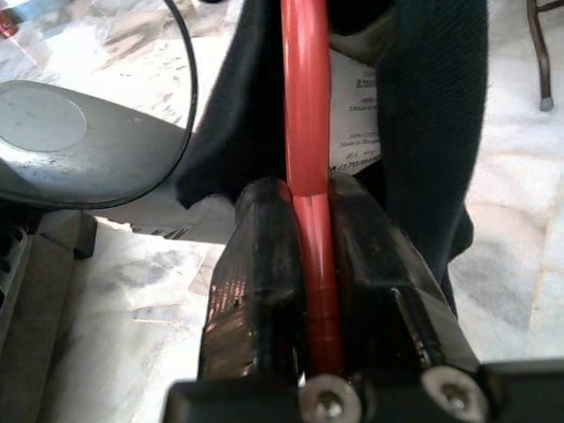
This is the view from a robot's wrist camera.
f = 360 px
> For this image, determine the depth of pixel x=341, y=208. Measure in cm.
~7.6 centimetres
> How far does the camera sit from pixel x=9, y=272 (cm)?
~22.5 centimetres
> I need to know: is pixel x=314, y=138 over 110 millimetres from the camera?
no
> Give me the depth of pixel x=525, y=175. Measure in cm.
~86.5 centimetres
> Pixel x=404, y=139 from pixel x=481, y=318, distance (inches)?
~30.5 inches
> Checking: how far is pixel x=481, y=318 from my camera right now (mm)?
~718 millimetres
